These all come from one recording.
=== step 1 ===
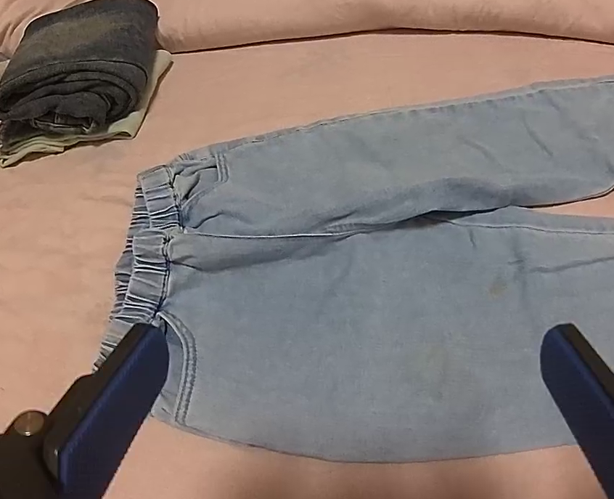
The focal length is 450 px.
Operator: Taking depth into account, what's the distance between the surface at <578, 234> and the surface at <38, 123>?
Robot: ~58.5 cm
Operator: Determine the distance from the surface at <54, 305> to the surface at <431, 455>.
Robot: ~32.1 cm
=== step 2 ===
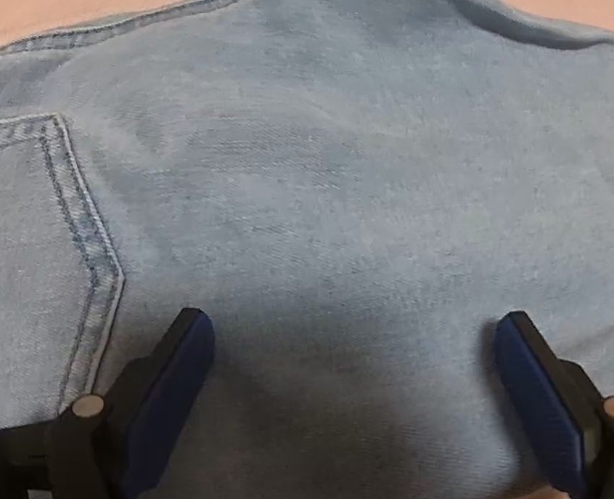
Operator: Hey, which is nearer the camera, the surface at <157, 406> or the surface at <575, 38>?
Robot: the surface at <157, 406>
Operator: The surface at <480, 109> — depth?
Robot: ~13.9 cm
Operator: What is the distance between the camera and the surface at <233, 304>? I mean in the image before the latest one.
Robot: ~33.0 cm
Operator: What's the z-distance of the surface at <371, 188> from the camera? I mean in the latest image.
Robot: ~12.3 cm
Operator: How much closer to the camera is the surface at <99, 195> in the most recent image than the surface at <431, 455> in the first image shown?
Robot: 13.3 cm
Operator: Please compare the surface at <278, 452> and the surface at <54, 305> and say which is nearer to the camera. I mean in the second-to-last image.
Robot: the surface at <278, 452>
